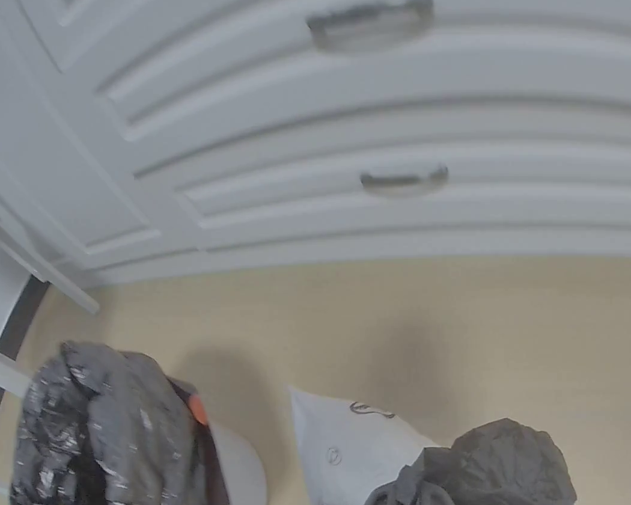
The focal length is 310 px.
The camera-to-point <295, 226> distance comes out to 50.3 centimeters.
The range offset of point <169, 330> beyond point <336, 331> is 14.4 centimeters.
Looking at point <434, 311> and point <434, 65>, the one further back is point <434, 311>.
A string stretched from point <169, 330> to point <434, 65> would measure 61.0 centimeters.
